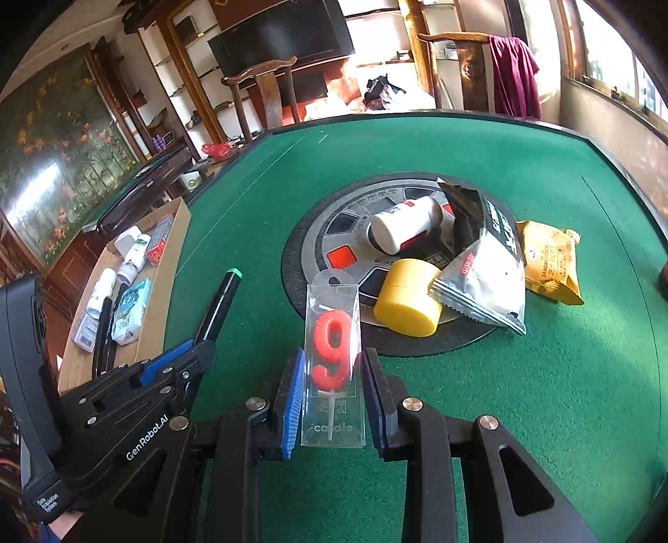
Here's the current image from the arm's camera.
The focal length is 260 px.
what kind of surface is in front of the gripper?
it's a green felt-like table top with a round black and grey piece in the middle.
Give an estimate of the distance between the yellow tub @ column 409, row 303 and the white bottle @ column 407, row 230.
73 mm
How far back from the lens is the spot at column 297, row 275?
223 mm
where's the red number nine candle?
it's in a clear plastic package between the gripper's jaws.
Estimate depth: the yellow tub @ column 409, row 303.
134 mm
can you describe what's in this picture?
a black gripper with blue-edged jaws is at a packaged red number 9 candle over a green game table, with snack packets, a yellow tub, a white bottle and a cardboard box of small items around it.
